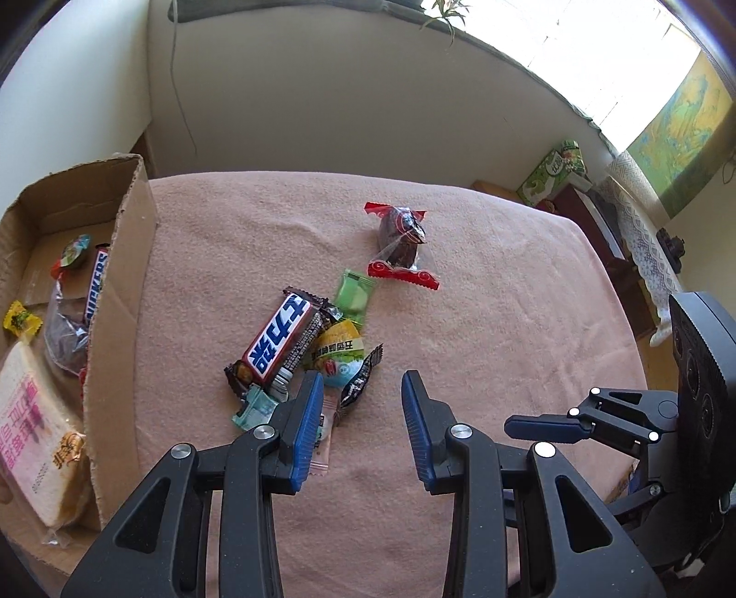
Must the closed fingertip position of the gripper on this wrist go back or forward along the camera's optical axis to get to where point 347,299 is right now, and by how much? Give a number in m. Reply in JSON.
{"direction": "forward", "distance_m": 0.064}

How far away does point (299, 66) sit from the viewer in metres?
0.417

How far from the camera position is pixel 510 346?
8.92 inches

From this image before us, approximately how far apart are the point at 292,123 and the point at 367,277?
54.5 centimetres

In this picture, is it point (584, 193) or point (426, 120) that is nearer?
point (426, 120)

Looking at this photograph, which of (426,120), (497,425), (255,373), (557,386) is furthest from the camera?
(426,120)

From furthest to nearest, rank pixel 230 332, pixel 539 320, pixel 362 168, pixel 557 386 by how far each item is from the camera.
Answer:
pixel 362 168 → pixel 539 320 → pixel 557 386 → pixel 230 332

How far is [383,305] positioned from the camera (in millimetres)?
207

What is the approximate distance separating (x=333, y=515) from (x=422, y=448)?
103mm

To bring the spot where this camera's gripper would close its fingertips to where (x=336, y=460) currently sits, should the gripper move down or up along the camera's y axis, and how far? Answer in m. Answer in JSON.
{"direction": "down", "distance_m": 0.056}

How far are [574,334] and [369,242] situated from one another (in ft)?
0.842

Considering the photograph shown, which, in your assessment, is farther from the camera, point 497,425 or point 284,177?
point 284,177

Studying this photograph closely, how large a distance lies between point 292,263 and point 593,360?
0.347m

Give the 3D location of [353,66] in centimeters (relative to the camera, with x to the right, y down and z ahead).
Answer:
(-2.1, -50.9, 44.3)

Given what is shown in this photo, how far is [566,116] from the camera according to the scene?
0.569 meters

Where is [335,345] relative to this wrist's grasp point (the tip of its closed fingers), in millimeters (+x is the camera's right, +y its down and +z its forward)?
(-16, -12, 34)

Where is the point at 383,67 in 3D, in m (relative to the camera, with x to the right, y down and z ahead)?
(0.045, -0.520, 0.454)

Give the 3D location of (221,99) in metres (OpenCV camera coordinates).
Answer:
(-0.302, -0.444, 0.429)

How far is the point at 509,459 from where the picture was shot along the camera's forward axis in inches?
2.55

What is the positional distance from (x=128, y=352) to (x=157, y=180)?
174 millimetres

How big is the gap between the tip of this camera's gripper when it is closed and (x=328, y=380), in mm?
38

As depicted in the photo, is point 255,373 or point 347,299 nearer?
point 255,373

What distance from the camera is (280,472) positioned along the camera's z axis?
2.62 inches

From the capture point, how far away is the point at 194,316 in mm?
162

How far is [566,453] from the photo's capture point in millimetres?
188

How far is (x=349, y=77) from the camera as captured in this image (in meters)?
0.467

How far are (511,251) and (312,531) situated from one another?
0.318m
